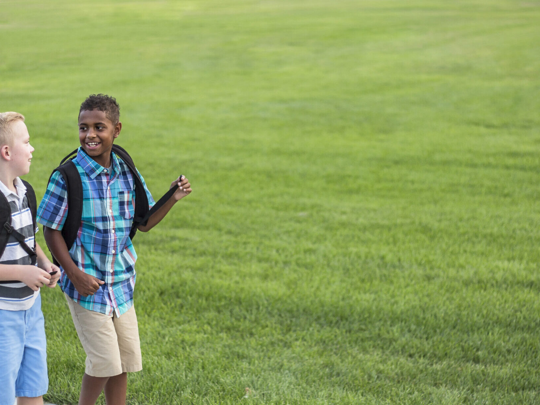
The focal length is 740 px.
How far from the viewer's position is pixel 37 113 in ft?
42.9

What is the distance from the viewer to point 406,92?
16639 millimetres

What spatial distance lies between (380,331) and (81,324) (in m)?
2.55

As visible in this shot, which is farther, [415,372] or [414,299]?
[414,299]

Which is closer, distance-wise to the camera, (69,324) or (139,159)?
(69,324)

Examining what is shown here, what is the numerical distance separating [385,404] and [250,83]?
46.6 ft

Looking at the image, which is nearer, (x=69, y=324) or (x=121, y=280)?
(x=121, y=280)

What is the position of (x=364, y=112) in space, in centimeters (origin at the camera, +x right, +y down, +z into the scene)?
(183, -176, 1467)

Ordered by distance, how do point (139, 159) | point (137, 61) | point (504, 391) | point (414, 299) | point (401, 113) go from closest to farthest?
1. point (504, 391)
2. point (414, 299)
3. point (139, 159)
4. point (401, 113)
5. point (137, 61)

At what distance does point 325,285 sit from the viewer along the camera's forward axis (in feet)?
19.6

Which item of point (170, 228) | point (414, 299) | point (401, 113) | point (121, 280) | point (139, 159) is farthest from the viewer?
point (401, 113)

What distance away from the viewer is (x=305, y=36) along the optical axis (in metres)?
24.5

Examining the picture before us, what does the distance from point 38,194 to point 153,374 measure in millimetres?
4510

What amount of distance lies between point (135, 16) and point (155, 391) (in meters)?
25.7

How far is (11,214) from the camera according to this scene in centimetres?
281

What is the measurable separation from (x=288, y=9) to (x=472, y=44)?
1052 cm

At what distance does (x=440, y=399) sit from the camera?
13.9ft

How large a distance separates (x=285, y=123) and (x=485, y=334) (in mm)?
8702

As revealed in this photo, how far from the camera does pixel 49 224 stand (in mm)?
3060

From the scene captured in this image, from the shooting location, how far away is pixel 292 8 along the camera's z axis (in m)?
31.3

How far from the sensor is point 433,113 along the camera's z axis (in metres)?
14.7

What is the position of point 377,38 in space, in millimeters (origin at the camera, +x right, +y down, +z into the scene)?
(3361, -5137, 23547)

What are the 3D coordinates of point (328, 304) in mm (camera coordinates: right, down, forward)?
(430, 756, 5564)
